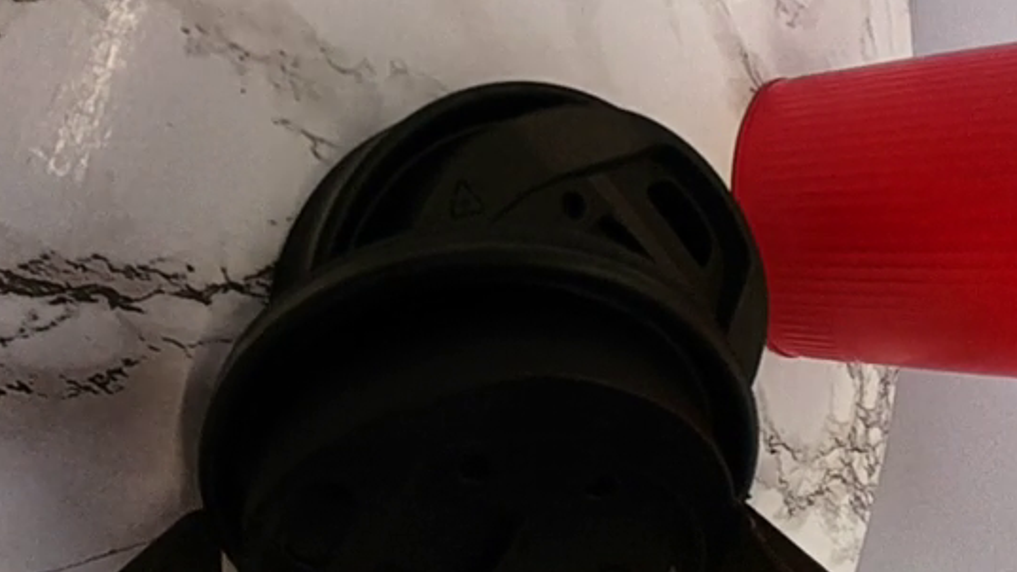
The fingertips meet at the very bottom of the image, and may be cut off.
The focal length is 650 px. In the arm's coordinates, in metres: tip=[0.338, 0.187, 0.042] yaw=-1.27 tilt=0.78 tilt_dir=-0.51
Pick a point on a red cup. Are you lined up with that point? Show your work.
Red cup: at (906, 190)
Spot straight below the gripper: (467, 552)
Error right in the image ≈ 0.135 m
Error up in the image ≈ 0.063 m
Image right, in the arm's axes = (cos(yaw), sin(yaw)) = (cos(-1.27), sin(-1.27)) = (0.296, -0.955)
Image up, in the arm's axes = (-sin(yaw), cos(yaw)) = (0.955, 0.296)
Move = error right × image right + error up × image up = 0.135 × (0.296, -0.955) + 0.063 × (0.955, 0.296) = (0.100, -0.110) m
Goal = tip + move = (0.338, 0.187) + (0.100, -0.110) = (0.438, 0.077) m
Distance to move = √(0.100² + (-0.110)²) = 0.149 m
Lined up (within 0.02 m)? 0.149 ≥ 0.02, so no
